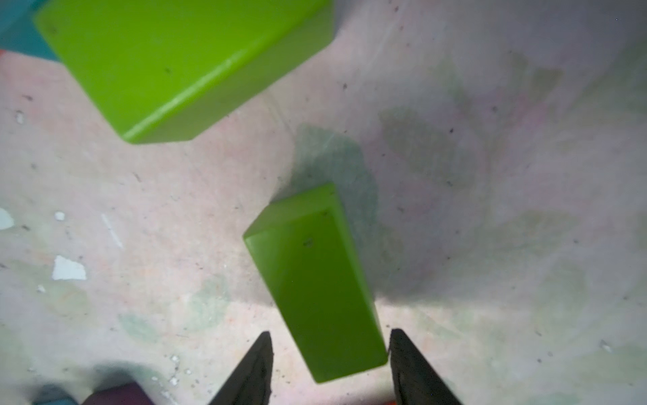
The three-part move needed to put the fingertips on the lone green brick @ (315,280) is 3 millimetres to the left, 37 millimetres up and 9 millimetres back.
